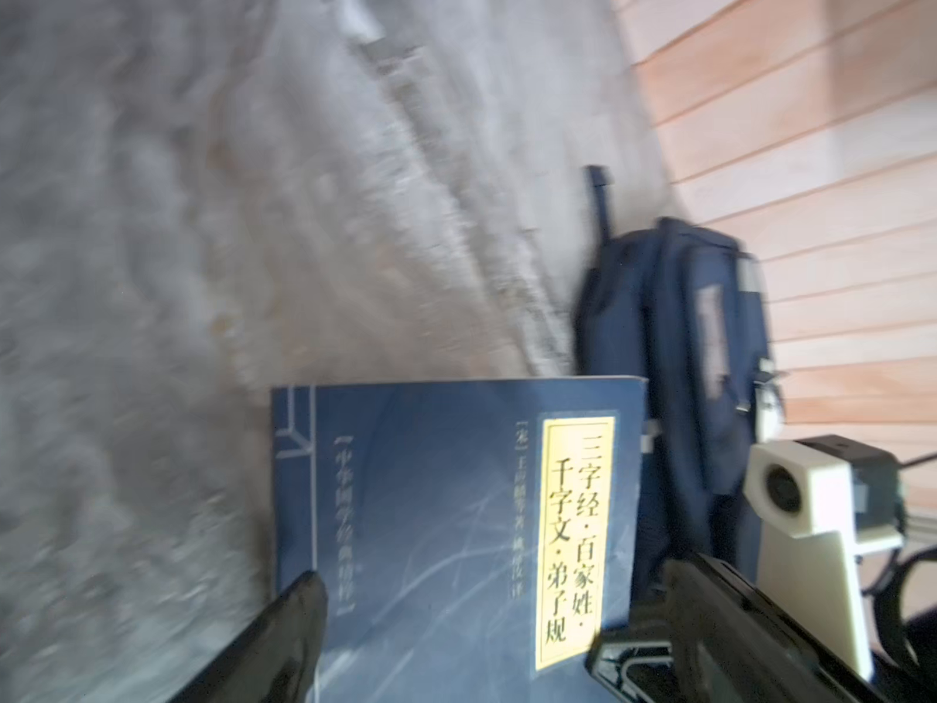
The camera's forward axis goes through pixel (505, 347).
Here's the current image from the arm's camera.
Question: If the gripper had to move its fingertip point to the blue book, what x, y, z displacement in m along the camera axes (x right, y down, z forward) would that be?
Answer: (-0.011, -0.012, 0.029)

